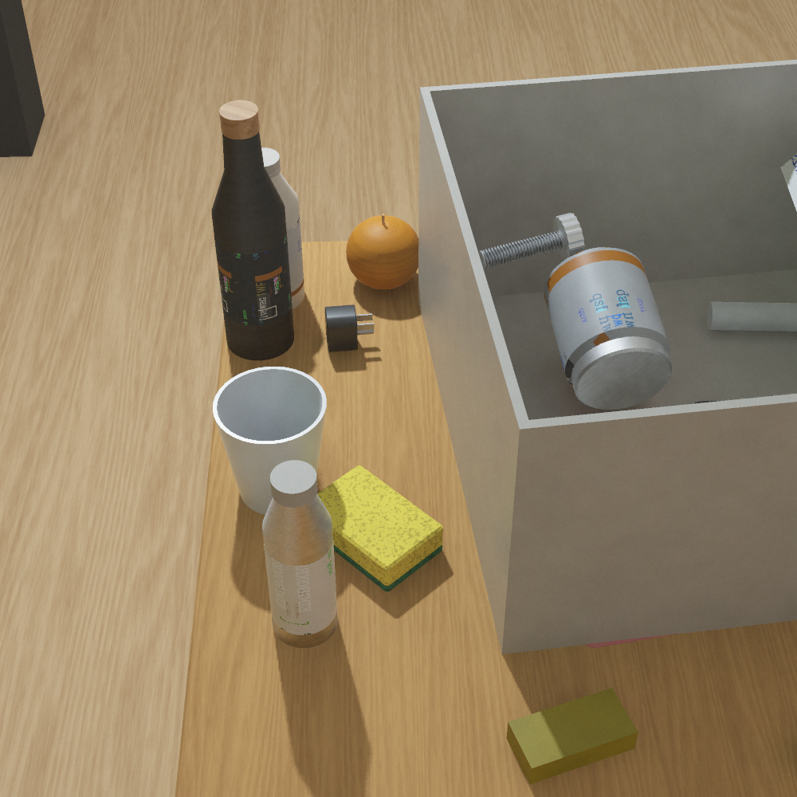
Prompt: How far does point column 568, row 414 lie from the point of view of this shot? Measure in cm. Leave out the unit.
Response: 112.5

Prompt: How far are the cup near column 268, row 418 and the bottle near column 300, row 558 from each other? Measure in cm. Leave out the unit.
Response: 19.8

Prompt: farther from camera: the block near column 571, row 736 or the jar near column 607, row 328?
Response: jar

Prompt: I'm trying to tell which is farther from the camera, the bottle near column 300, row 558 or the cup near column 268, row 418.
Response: cup

